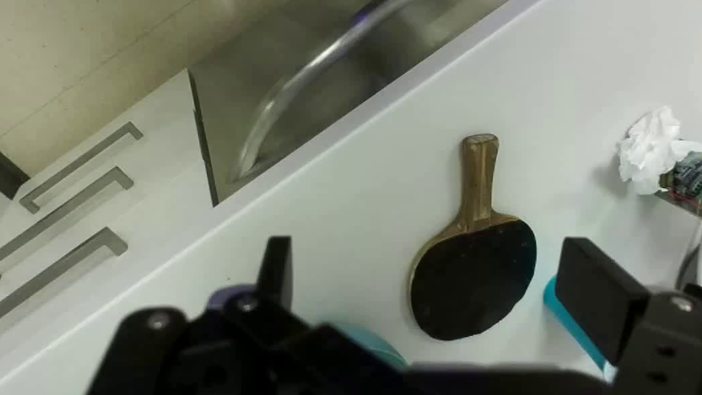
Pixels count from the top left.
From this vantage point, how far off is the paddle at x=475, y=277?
53.5 cm
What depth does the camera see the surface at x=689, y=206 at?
52.0 cm
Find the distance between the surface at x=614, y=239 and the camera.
58.6 cm
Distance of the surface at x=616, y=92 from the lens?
49.2 cm
